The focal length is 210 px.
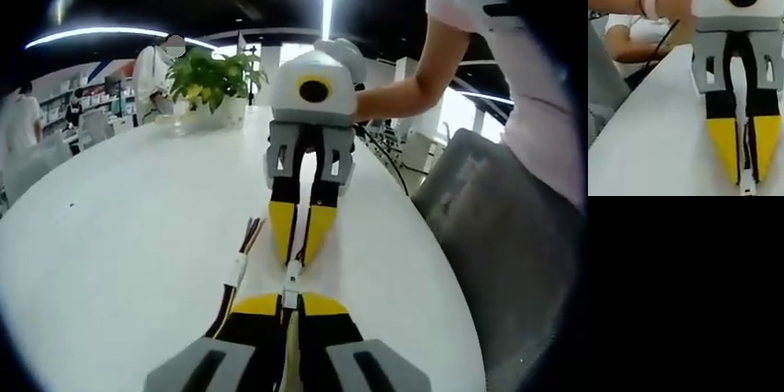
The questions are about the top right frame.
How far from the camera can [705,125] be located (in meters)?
0.237

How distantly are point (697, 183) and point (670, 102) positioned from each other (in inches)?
6.02

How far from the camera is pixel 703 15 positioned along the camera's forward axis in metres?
0.160

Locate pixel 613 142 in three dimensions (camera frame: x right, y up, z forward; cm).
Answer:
(-9.4, -5.1, 24.8)

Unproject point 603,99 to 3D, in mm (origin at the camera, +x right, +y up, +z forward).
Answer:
(-131, 1, 310)

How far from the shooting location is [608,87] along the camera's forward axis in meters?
0.326

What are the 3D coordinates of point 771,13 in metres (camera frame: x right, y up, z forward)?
(0.064, 0.070, 0.147)

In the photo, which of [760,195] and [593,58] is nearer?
[760,195]

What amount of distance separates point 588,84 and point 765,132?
0.263m

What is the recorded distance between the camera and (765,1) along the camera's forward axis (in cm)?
13.9

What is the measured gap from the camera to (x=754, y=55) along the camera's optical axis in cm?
16.5

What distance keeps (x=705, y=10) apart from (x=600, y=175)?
0.188 meters

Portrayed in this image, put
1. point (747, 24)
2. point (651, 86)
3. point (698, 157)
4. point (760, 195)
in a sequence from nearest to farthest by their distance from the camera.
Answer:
point (760, 195) < point (747, 24) < point (698, 157) < point (651, 86)

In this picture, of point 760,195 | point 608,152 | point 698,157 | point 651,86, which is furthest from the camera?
point 651,86

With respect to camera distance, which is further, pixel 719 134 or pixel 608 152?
pixel 608 152

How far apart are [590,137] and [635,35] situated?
2.048ft

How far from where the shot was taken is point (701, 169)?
179 millimetres

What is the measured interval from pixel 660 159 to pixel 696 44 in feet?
0.379

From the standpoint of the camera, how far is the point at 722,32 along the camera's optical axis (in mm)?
178

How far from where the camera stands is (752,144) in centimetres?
14.3

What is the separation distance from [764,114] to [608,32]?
0.771 meters

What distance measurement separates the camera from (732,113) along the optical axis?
5.82 inches

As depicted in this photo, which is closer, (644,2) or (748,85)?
(748,85)
